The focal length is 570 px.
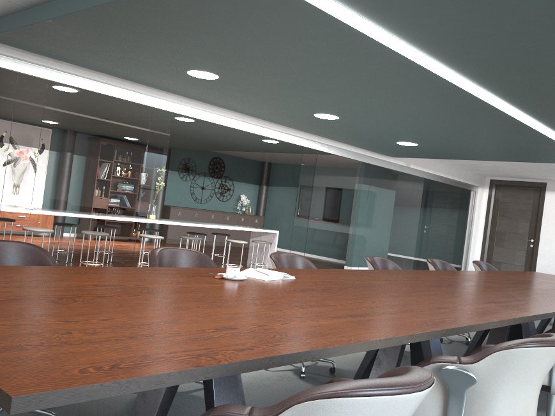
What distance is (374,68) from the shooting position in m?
3.60

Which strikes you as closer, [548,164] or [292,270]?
[292,270]

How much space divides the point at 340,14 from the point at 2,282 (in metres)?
1.86

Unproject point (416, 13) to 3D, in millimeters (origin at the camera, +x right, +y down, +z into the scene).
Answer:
(631, -888, 2570)

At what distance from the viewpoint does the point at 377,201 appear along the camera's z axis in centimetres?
840

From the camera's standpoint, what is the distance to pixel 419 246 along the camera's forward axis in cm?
947

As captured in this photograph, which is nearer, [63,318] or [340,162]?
[63,318]

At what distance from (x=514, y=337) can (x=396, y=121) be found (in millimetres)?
2185

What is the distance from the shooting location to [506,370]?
1812mm

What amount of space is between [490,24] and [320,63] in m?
1.27

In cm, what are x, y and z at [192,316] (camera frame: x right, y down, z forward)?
(-26, 33, 175)

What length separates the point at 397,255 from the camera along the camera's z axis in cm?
897

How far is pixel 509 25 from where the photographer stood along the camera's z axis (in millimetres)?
2579

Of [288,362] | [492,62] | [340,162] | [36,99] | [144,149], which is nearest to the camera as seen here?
[288,362]

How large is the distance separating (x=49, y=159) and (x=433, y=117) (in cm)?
329

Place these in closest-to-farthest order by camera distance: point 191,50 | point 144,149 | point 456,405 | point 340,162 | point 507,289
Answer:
point 456,405 → point 191,50 → point 507,289 → point 144,149 → point 340,162

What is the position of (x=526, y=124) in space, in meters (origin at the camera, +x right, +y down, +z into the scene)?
(2.09, -0.70, 4.74)

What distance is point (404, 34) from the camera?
114 inches

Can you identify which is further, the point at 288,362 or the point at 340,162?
the point at 340,162

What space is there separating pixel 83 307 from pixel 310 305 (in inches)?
35.6

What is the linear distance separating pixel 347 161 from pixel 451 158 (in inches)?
54.9

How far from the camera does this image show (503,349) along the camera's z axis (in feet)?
5.91

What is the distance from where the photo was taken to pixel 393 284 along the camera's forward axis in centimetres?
339
